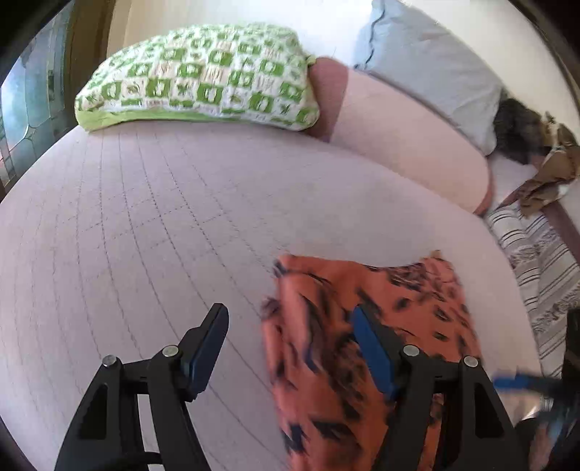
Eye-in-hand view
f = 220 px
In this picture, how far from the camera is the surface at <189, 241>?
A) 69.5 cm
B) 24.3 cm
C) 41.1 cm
B
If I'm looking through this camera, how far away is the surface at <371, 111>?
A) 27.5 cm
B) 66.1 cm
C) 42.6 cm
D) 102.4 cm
C
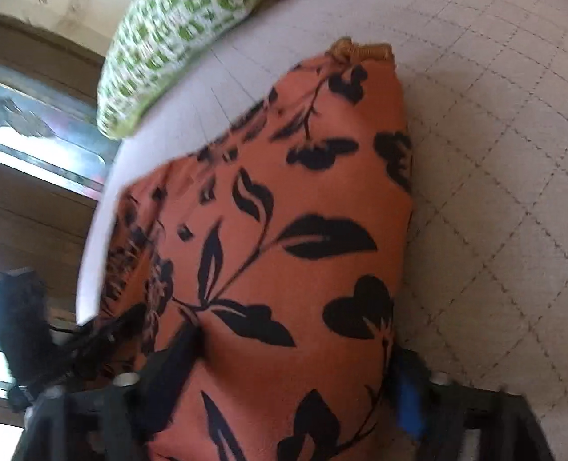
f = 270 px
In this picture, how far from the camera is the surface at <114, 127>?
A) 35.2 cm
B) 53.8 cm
B
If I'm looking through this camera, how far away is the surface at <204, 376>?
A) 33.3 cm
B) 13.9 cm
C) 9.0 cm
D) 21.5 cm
C
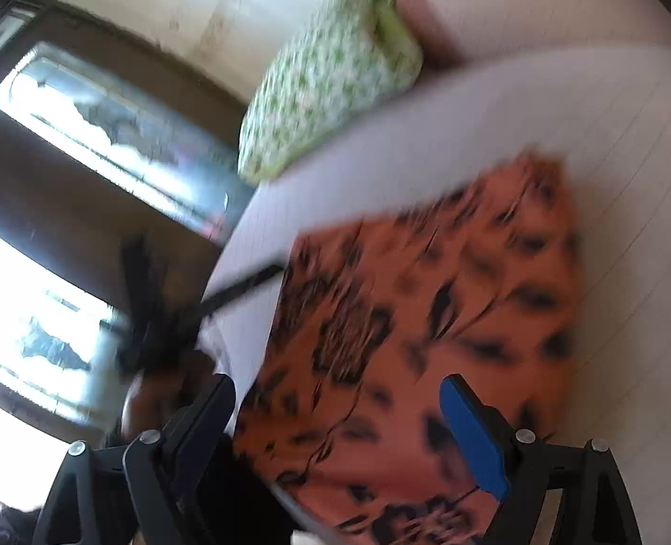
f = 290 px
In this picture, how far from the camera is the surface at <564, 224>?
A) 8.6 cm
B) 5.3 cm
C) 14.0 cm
C
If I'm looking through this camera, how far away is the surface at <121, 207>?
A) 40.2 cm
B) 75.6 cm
B
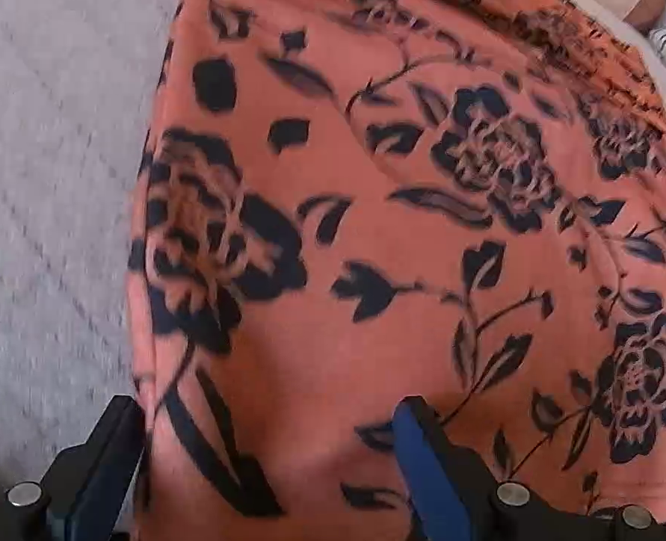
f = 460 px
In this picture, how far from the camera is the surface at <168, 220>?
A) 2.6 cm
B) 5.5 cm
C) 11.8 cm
C
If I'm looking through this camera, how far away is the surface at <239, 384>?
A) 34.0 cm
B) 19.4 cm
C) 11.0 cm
C
